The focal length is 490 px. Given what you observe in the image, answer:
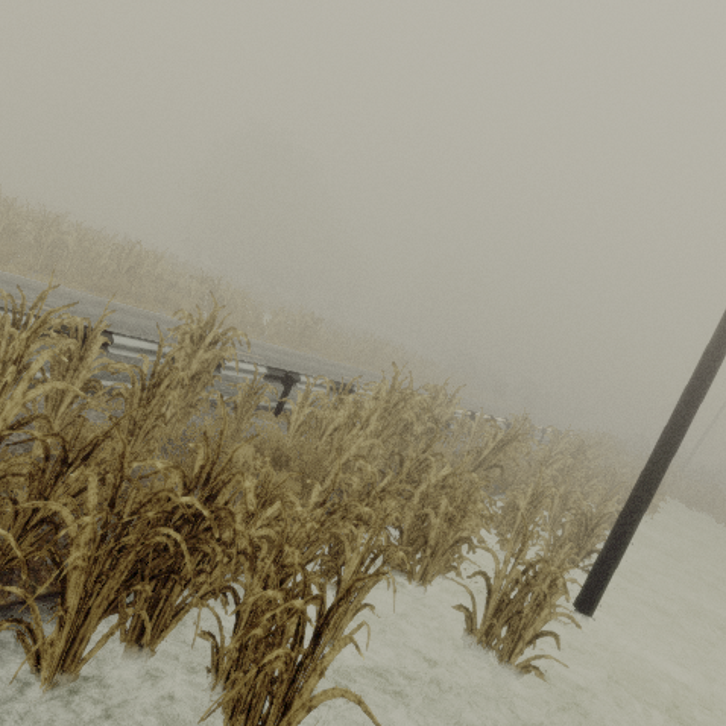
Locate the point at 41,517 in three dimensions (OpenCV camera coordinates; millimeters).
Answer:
(-2076, 991, 3152)

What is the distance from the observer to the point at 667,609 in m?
10.8

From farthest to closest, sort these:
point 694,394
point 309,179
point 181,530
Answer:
1. point 309,179
2. point 694,394
3. point 181,530

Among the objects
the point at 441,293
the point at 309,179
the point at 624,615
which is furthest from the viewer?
the point at 441,293

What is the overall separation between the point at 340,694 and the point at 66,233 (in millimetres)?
18409

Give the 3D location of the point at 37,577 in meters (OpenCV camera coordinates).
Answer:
(-2.39, 1.57, 3.58)

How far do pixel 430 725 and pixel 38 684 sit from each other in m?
3.17

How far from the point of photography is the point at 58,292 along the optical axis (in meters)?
11.8

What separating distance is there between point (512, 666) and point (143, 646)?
3749 millimetres

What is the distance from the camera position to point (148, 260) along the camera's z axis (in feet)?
57.1

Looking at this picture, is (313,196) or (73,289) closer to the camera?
(73,289)

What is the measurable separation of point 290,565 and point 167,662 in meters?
1.85

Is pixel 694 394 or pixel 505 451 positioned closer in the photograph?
pixel 694 394

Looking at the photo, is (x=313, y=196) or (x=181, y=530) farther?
(x=313, y=196)

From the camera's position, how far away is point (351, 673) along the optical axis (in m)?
4.55

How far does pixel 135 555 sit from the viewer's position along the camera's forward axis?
9.86ft

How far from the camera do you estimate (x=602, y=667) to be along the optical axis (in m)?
6.79

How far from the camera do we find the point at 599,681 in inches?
251

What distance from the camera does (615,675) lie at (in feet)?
22.2

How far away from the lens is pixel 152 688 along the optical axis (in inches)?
139

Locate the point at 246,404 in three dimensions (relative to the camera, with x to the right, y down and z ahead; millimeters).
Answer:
(-1662, 586, 6951)
